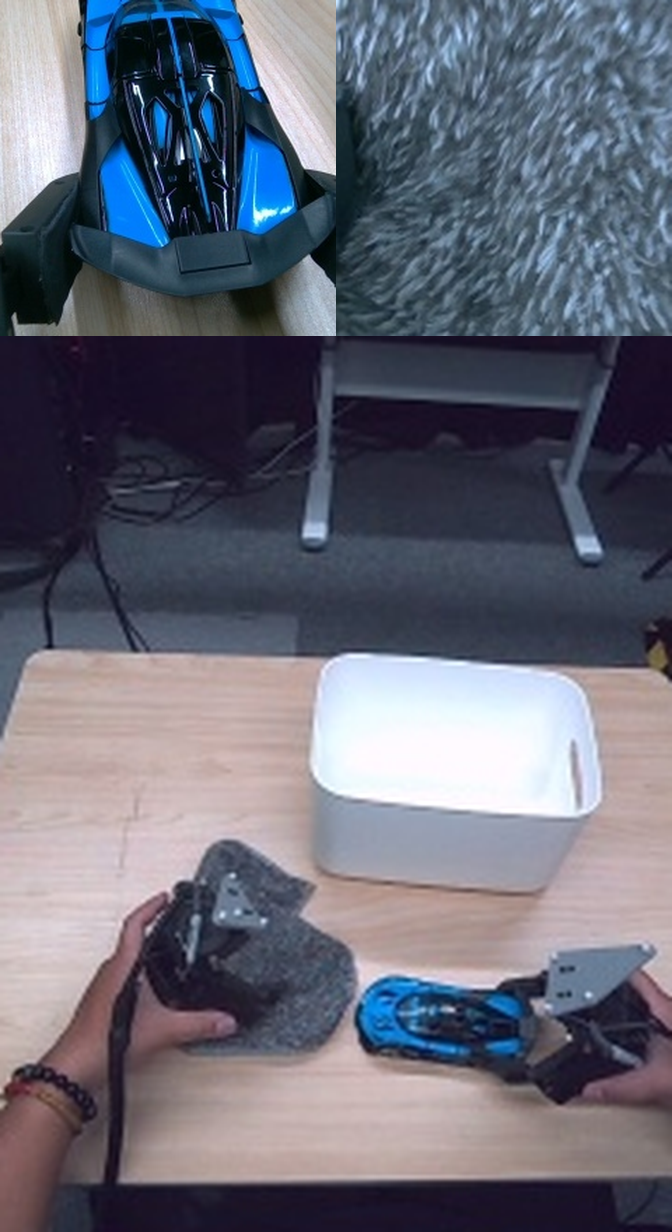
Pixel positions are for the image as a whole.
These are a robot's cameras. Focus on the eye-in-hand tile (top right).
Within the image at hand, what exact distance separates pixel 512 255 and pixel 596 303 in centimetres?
1.6

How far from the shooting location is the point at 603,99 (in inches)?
3.76

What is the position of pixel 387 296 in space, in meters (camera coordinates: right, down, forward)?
(-0.019, 0.021, 0.089)

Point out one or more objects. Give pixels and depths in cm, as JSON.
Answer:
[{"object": "fur", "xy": [548, 20], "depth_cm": 10.3}]

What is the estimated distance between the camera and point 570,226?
91 mm

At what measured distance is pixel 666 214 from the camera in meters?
0.091

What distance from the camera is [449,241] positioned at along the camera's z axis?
0.092m

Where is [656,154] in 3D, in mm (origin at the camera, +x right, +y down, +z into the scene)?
(27, -2, 93)

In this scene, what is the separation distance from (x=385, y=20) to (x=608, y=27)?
0.146 ft

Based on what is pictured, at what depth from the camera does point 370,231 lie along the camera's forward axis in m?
0.094

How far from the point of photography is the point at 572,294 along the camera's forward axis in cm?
8.8

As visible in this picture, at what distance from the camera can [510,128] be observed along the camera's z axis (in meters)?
0.097

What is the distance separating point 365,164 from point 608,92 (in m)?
0.047

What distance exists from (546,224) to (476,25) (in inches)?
1.65

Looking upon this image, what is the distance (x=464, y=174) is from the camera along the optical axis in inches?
3.78
